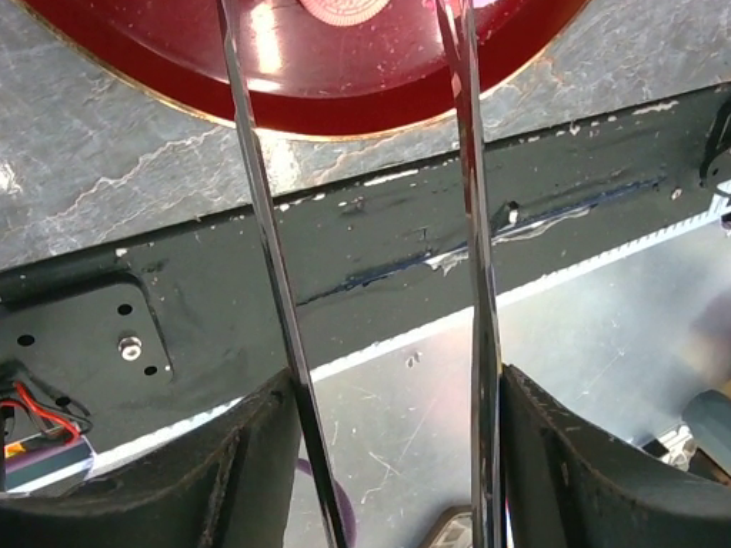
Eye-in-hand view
Input: Quick one: depth of the surface at column 381, row 180 in m?
Output: 0.297 metres, roughly.
Input: Let me know whether the surface at column 460, row 239 is farther from the camera than 0.5 metres.
Output: no
Input: I want to know how far the surface at column 616, row 443 is from the camera. Use m.
Output: Estimated at 0.087 metres.
Input: The surface at column 500, row 23 closer than 0.1 metres to the lens?
Output: no
Input: Can you tell how far the surface at column 106, row 381 is from the camera in m?
Output: Close to 0.281 metres.
Input: Between the surface at column 616, row 443 and the surface at column 106, row 381, how far is it in m?
Output: The distance is about 0.258 metres.
Input: Guess how far the surface at column 613, row 206 is from the lens. Use m.
Output: It's roughly 0.400 metres from the lens.
Input: How far is the surface at column 381, row 180 to the surface at column 500, row 23 in m?
Output: Approximately 0.096 metres.
